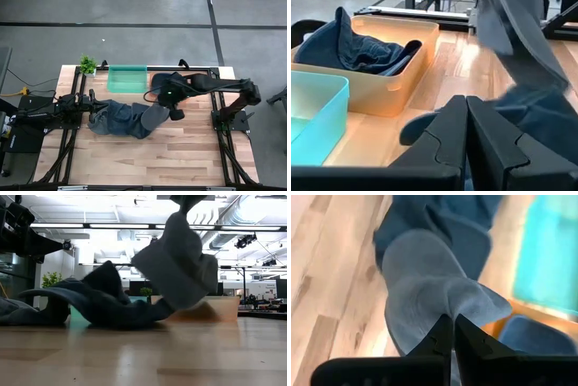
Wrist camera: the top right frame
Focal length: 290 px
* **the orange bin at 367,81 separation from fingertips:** 28.7 centimetres.
